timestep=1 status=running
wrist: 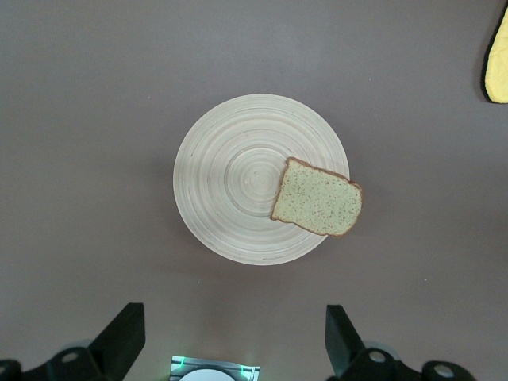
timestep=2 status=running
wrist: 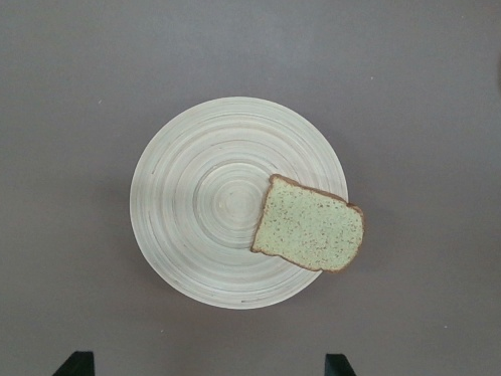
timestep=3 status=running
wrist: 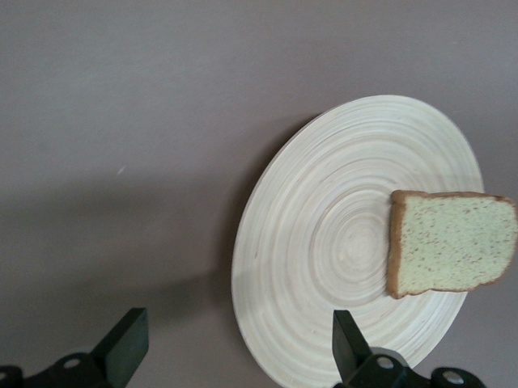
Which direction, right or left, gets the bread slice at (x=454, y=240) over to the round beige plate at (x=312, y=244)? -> left
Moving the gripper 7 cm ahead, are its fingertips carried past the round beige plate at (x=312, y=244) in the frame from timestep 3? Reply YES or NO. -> NO
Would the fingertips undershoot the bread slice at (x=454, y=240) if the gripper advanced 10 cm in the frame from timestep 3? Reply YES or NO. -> YES
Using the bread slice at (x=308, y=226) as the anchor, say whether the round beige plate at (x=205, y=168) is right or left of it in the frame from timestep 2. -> left
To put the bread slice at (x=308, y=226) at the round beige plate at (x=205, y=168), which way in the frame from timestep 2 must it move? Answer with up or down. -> up
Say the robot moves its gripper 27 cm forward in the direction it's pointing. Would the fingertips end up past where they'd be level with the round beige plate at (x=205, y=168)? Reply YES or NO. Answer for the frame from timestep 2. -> NO
